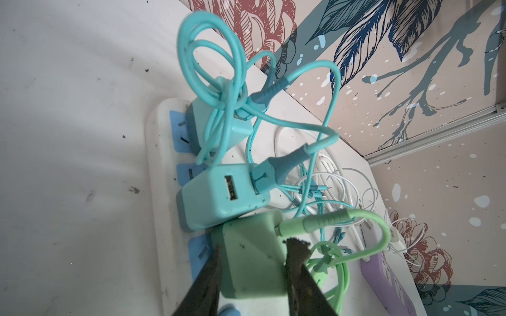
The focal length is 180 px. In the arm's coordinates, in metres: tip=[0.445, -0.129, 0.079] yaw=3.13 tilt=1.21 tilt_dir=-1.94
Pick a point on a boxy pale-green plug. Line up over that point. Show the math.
Boxy pale-green plug: pixel (252, 262)
Going straight down, the gripper lands at: (242, 258)
Gap right in the picture ≈ 0.005 m
Gap up in the picture ≈ -0.002 m
Picture right, in the arm's axes = (cos(yaw), sin(yaw)) = (cos(3.13), sin(3.13)) = (-1.000, 0.012)
Picture up, in the arm's axes = (-sin(yaw), cos(yaw)) = (-0.012, -1.000)
Move = gap right × picture right + gap up × picture up = 0.005 × (-1.000, 0.012) + (-0.002) × (-0.012, -1.000) = (-0.005, 0.002) m
Target = tip + move = (0.445, -0.129) + (-0.005, 0.002) = (0.440, -0.127) m
Length of the move = √((-0.005)² + 0.002²) = 0.005 m
Lined up before the move (within 0.02 m)? 0.005 < 0.02, so yes
